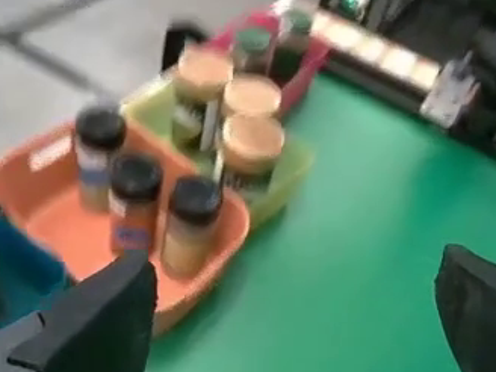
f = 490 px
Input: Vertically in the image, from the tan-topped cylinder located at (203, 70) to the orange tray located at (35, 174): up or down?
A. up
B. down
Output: B
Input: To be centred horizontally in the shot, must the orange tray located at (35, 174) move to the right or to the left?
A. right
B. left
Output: A
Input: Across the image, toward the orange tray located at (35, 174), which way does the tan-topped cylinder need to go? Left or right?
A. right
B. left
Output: B
